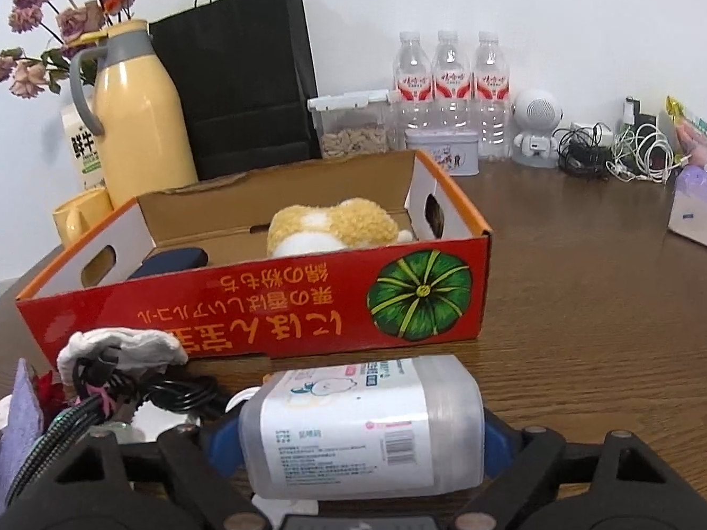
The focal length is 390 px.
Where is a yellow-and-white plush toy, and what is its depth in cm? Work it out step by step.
Position in the image: (359, 222)
Edges: (268, 233), (392, 219)
Size in the image = √((392 − 268)² + (233 − 219)²) = 125 px
Real size ≈ 9.7 cm
Depth = focal length × real size ÷ size in the image = 390 × 9.7 ÷ 125 = 30.3 cm
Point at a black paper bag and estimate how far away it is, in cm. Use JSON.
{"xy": [235, 55], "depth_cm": 47.8}
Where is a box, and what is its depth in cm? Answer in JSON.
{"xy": [406, 294], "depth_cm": 21.5}
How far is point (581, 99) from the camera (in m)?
0.55
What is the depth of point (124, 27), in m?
0.35
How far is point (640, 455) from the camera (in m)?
0.07
